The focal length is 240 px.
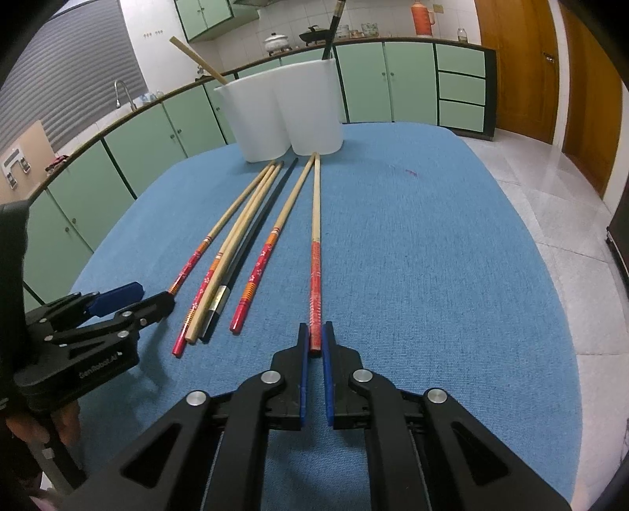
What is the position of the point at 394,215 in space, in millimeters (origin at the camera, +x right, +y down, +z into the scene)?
(64, -42, 183)

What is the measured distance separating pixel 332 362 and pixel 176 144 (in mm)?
1780

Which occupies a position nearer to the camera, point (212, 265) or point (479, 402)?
point (479, 402)

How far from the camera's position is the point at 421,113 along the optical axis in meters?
1.421

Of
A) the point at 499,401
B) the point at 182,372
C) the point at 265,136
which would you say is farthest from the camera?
the point at 265,136

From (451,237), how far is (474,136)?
193.0cm

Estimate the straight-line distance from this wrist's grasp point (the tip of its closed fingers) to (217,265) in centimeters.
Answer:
9.8

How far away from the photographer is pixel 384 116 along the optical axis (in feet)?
5.147

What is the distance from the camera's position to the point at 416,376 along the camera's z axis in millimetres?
103

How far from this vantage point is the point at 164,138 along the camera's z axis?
120.3 cm

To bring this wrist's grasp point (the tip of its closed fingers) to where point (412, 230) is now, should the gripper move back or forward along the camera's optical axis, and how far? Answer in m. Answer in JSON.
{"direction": "forward", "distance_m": 0.039}

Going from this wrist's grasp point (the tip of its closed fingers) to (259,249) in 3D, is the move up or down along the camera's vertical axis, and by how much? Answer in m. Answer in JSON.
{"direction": "up", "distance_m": 0.051}

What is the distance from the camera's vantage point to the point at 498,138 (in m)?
1.351

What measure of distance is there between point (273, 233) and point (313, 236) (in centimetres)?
3.4

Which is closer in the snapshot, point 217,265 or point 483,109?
point 217,265

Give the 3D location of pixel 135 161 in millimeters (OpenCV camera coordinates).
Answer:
(-1092, -650, 1067)

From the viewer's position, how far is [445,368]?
0.332 feet

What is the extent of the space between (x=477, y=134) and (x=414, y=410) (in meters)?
2.060

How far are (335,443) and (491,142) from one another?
83.38 inches

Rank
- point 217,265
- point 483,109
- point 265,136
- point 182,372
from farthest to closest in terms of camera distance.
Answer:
point 483,109 → point 265,136 → point 217,265 → point 182,372

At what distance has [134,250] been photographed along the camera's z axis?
0.245 metres

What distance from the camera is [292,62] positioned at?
4.595 feet

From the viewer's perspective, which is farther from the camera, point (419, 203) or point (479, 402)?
point (419, 203)

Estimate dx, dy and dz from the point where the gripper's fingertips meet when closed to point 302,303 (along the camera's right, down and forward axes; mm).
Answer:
(-8, -15, 17)

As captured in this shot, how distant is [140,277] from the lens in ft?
0.669

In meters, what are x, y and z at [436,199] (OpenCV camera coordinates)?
(0.107, -0.060, 0.186)

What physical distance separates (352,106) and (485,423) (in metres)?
2.046
